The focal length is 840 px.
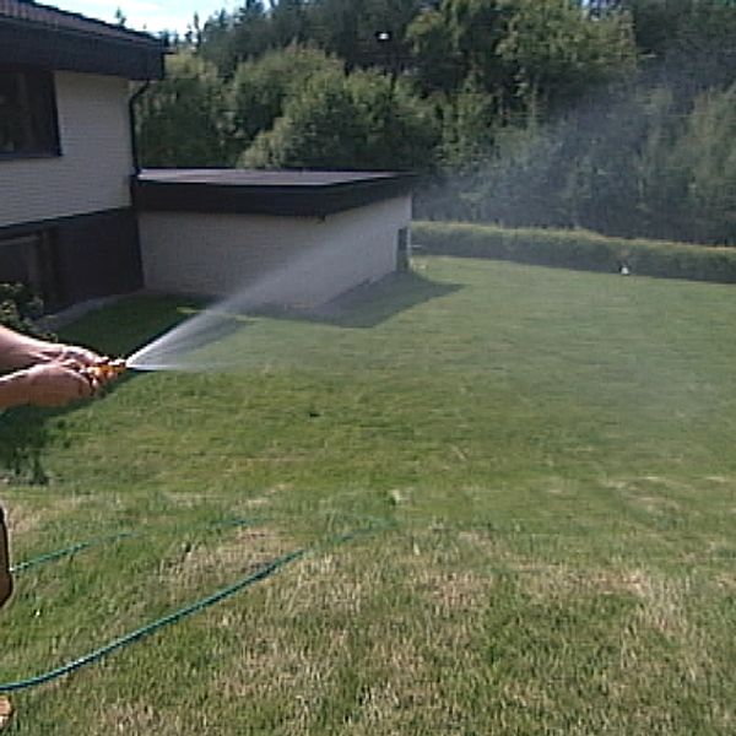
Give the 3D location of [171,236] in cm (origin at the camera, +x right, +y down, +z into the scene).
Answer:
(-310, -208, 1330)

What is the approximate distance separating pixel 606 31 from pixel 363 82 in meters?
8.18

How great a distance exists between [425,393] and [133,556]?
594 centimetres

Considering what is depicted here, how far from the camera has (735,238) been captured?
71.3ft

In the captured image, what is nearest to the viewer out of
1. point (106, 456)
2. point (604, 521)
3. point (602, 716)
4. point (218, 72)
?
point (602, 716)

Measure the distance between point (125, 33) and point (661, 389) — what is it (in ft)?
28.6

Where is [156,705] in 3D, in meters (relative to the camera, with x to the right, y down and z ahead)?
(-0.55, 0.88, 2.19)

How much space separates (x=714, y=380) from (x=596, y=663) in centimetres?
861

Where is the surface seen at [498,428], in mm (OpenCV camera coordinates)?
(1201, 558, 7758)

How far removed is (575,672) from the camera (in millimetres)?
2297

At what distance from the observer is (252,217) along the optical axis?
12906 mm

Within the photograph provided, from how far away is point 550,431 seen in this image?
7750 millimetres

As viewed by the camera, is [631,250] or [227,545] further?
[631,250]

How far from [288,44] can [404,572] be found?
34.6m

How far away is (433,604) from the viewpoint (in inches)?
105

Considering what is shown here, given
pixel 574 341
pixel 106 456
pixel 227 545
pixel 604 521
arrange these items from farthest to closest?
pixel 574 341 → pixel 106 456 → pixel 604 521 → pixel 227 545

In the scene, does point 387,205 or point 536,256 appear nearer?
point 387,205

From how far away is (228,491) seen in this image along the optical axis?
5.46 metres

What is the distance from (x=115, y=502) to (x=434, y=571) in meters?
1.79

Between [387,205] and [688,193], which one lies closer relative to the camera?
[387,205]

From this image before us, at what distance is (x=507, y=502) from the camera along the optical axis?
5.40m

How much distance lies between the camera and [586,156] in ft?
80.2

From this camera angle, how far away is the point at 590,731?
6.82ft
